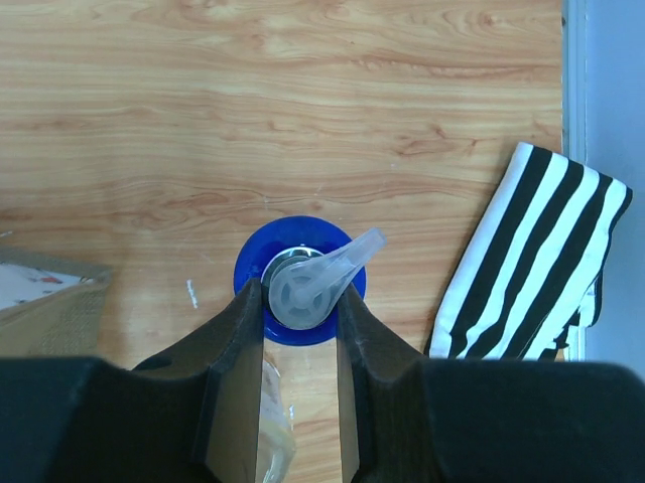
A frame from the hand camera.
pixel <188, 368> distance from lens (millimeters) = 69
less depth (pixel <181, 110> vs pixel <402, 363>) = pixel <402, 363>
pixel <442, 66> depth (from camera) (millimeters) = 381
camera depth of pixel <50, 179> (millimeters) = 323
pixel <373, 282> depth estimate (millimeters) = 374
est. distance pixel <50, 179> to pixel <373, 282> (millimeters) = 294
